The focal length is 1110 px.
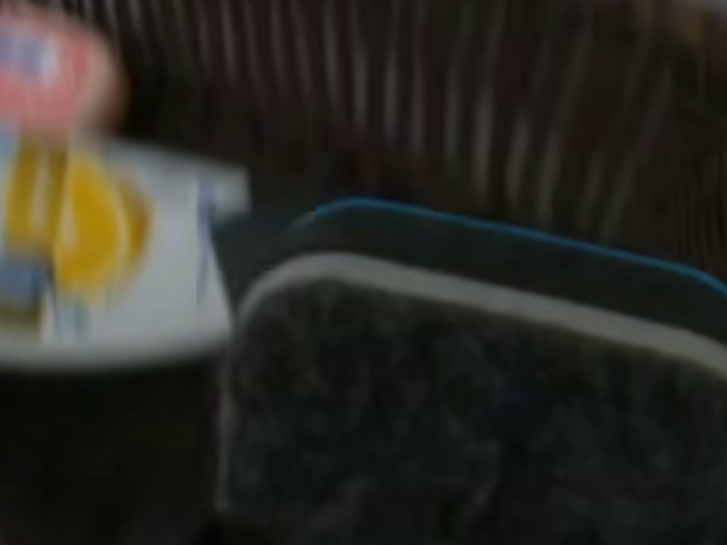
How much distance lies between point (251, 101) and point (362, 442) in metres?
0.290

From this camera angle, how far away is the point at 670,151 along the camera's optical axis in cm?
29.2

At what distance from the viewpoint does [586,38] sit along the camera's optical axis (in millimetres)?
283

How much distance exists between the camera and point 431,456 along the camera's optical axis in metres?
0.093

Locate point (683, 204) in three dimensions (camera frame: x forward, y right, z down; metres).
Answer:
(0.295, 0.086, -0.018)

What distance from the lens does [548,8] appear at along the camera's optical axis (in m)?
0.282

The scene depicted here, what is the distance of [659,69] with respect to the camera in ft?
0.908

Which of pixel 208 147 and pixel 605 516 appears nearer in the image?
pixel 605 516

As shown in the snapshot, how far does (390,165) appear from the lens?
357 millimetres

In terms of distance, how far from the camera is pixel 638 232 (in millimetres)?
312

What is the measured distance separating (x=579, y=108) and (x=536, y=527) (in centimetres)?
22.3

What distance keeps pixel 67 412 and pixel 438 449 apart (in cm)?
26.1

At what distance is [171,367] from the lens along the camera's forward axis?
33.6 cm

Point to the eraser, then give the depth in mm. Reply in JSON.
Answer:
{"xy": [490, 464], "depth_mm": 92}

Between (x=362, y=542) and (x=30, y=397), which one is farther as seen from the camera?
(x=30, y=397)

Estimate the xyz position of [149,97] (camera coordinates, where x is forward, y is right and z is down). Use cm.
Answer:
(38.2, -7.2, -5.9)

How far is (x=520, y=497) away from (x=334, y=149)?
0.905ft

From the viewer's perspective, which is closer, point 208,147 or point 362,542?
point 362,542
